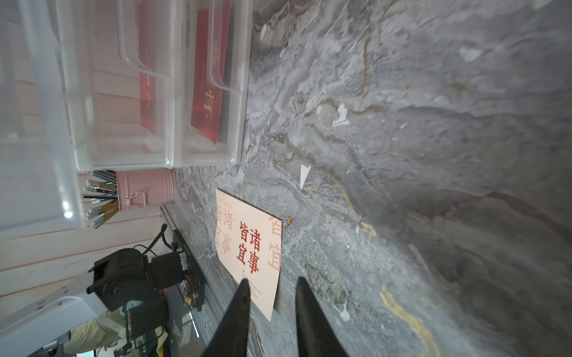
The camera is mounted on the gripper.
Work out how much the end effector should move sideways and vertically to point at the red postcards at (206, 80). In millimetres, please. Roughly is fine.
Left by 69 mm, then up by 78 mm

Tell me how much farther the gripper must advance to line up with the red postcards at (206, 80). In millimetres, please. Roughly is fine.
152 mm

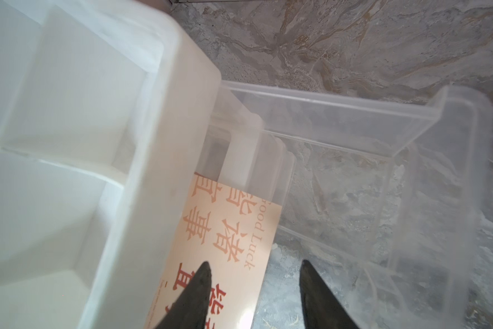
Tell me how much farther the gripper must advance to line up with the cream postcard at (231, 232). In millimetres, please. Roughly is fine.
44 mm

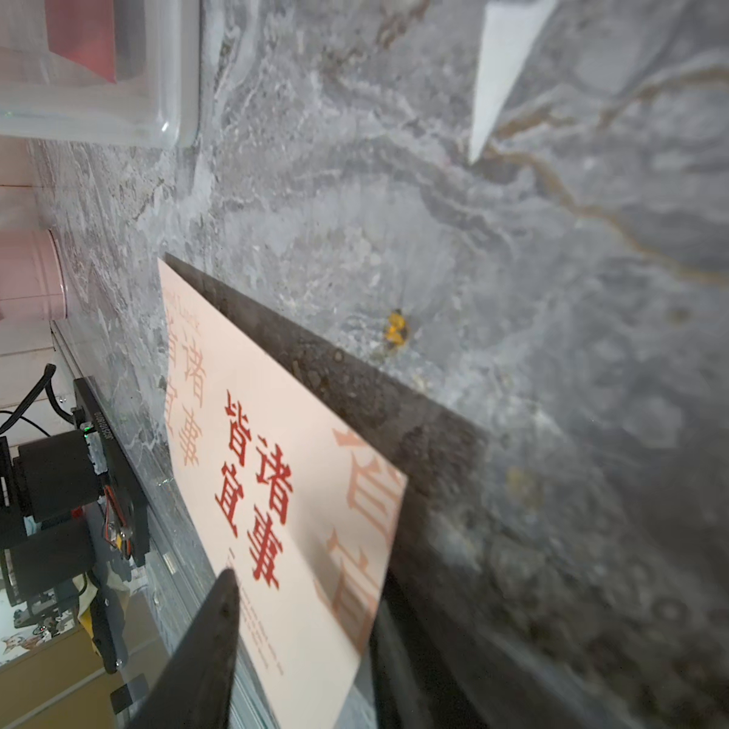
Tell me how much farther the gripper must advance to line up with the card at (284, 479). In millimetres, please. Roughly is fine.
20 mm

